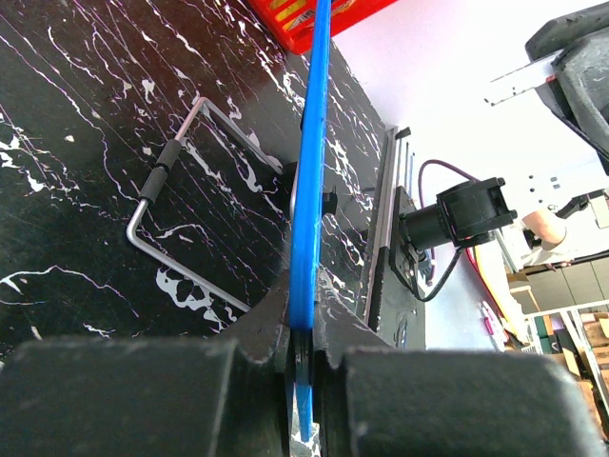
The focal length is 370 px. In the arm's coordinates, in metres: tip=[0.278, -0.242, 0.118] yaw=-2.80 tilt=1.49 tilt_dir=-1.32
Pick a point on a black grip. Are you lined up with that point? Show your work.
Black grip: pixel (157, 176)
Spot straight below the gripper: (150, 335)
Offset right in the picture ≈ -0.024 m
Offset up in the picture ≈ 0.100 m
Picture right, in the arm's axes = (cos(yaw), sin(yaw)) = (cos(-2.80), sin(-2.80)) = (-0.942, -0.335)
Picture up, in the arm's axes = (-sin(yaw), cos(yaw)) = (0.335, -0.942)
Move = offset right * picture right + offset up * picture up = -0.024 * (-0.942, -0.335) + 0.100 * (0.335, -0.942) = (0.056, -0.086) m
Target = tip + move = (0.278, -0.242) + (0.056, -0.086) = (0.334, -0.328) m
Length of the move = sqrt(0.056^2 + (-0.086)^2) = 0.103 m
Lined up (within 0.02 m)? 0.103 >= 0.02, so no
